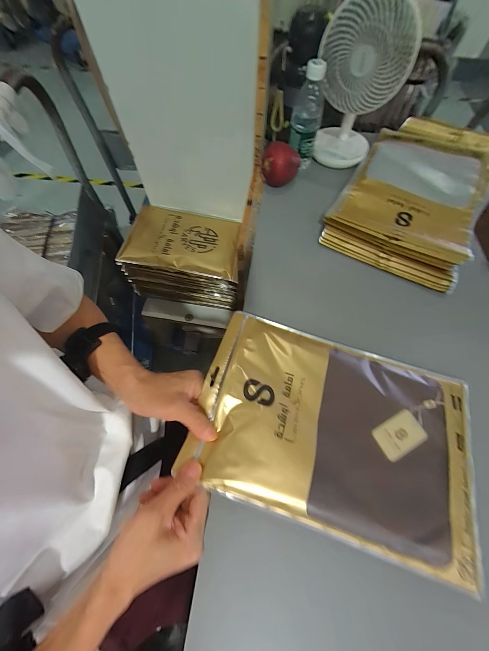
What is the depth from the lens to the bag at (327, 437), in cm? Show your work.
Opposite edges: (176, 458), (481, 581)
True span across the line of sight ≈ 42.9 cm
Span in the image = √((481 - 176)² + (581 - 458)²) = 329 px
Focal length ≈ 250 px
Depth = focal length × true span / span in the image = 250 × 42.9 / 329 = 32.6 cm
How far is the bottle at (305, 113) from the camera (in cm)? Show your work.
Opposite edges: (324, 61), (301, 167)
True span across the line of sight ≈ 22.6 cm
Span in the image = √((324 - 301)² + (167 - 61)²) = 108 px
Depth = focal length × true span / span in the image = 250 × 22.6 / 108 = 52.3 cm
